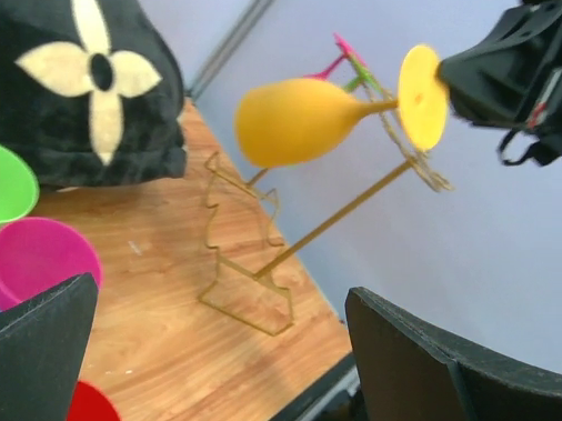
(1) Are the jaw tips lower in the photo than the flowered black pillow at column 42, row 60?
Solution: Yes.
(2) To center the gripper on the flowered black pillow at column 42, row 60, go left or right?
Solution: The flowered black pillow is positioned to the gripper's left.
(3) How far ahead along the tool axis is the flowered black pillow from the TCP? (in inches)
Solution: The remaining forward travel before the fingers are even with the flowered black pillow is 11.4 in.
